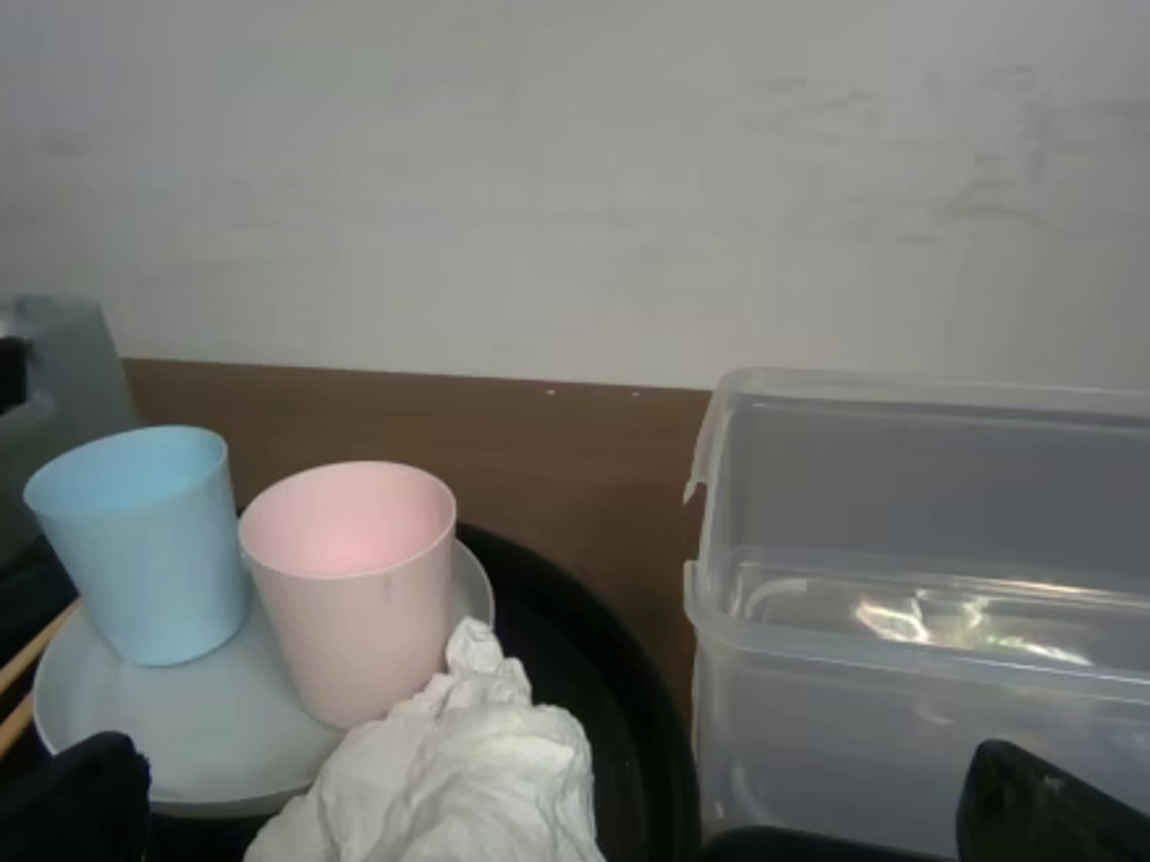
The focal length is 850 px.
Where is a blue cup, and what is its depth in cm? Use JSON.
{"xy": [132, 472], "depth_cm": 36.3}
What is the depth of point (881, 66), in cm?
50.2
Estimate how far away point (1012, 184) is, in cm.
51.6
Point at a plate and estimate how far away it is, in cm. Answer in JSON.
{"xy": [208, 711], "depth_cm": 34.4}
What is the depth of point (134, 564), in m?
0.327
